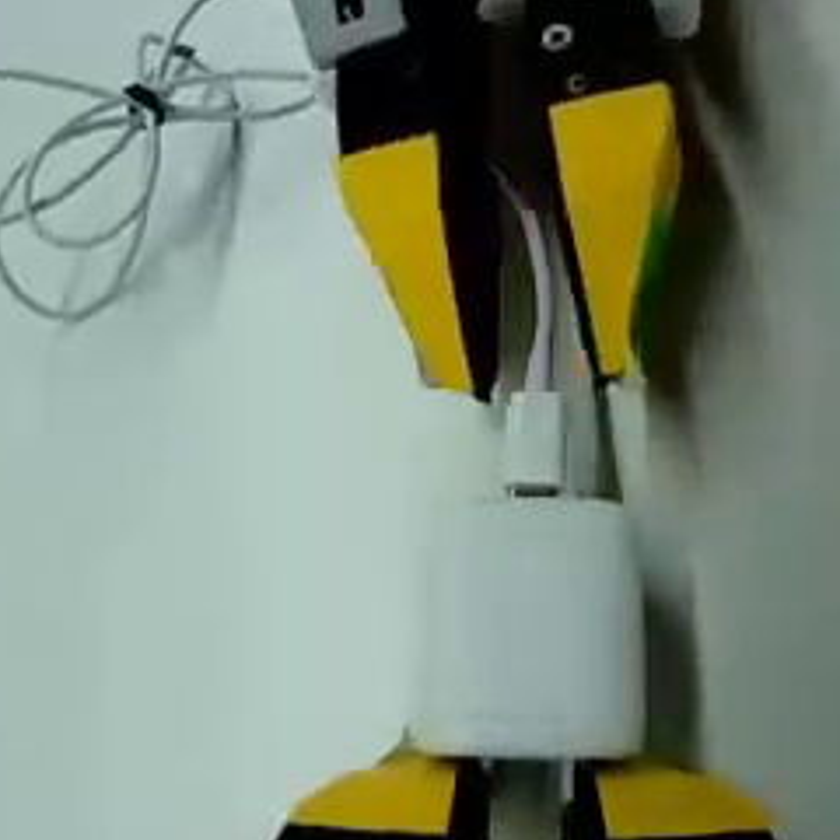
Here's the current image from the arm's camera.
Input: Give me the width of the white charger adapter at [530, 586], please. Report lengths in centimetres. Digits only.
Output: 3.1
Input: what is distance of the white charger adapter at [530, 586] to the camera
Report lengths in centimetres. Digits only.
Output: 10.4
